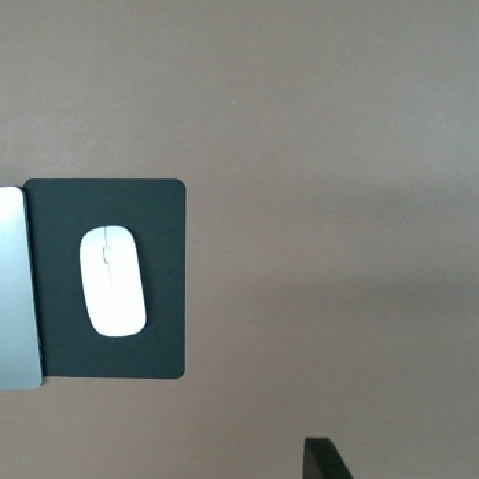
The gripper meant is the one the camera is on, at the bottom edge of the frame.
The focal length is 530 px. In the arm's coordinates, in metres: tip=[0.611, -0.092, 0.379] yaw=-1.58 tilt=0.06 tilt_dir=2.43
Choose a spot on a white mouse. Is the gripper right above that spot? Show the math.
White mouse: pixel (110, 261)
Going straight down, the gripper lands at: (185, 273)
Offset right in the image: about -0.073 m
Offset up in the image: about 0.016 m
Image right, in the arm's axes = (cos(yaw), sin(yaw)) = (cos(-1.58), sin(-1.58)) = (-0.009, -1.000)
Image up, in the arm's axes = (-sin(yaw), cos(yaw)) = (1.000, -0.009)
Move = offset right * image right + offset up * image up = -0.073 * (-0.009, -1.000) + 0.016 * (1.000, -0.009) = (0.017, 0.073) m
New position = tip + move = (0.611, -0.092) + (0.017, 0.073) = (0.628, -0.019) m
Distance to move = sqrt(0.017^2 + 0.073^2) = 0.075 m
Lined up (within 0.02 m)? 0.075 >= 0.02, so no
